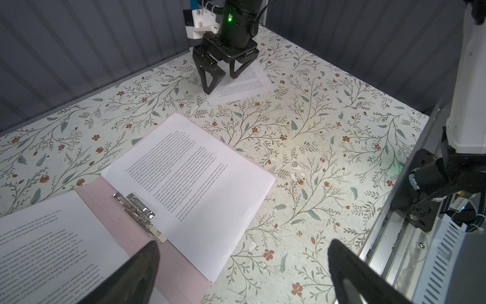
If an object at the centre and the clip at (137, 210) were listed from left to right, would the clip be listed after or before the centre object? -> before
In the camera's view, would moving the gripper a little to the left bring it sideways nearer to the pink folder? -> yes
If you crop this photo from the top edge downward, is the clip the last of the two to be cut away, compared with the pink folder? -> no
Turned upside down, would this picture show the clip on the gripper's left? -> no
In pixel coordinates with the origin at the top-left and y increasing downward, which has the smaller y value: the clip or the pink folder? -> the clip
